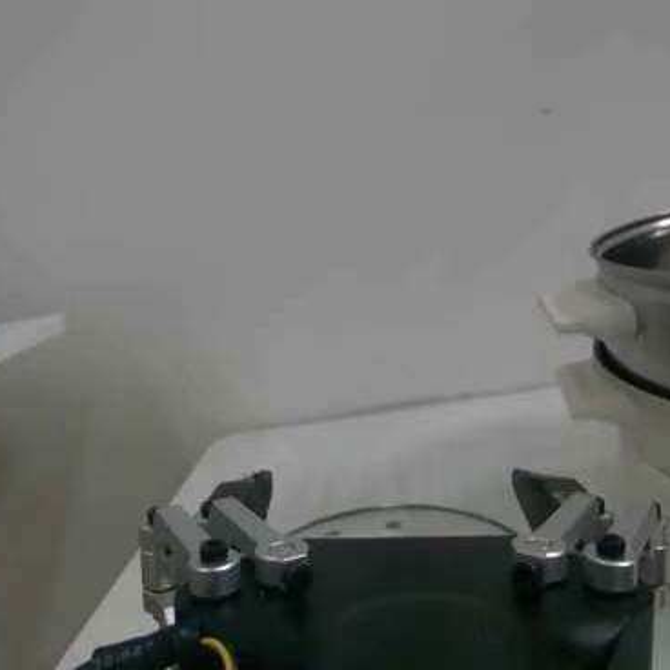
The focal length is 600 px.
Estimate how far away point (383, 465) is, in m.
0.638
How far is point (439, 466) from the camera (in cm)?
61.2
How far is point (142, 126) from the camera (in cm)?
70.0
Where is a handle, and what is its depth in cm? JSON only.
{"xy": [585, 310], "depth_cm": 35.9}
